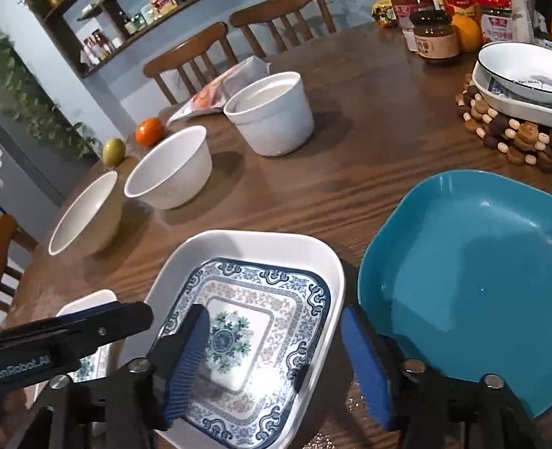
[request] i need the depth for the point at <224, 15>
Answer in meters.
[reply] 1.105
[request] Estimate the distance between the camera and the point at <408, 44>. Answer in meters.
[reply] 0.344
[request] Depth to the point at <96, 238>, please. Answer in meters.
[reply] 0.293
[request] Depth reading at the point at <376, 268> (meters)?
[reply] 0.153
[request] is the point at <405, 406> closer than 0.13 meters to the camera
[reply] yep
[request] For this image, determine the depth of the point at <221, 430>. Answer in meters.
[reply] 0.133
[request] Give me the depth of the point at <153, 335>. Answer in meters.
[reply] 0.195
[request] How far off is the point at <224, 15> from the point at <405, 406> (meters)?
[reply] 1.512
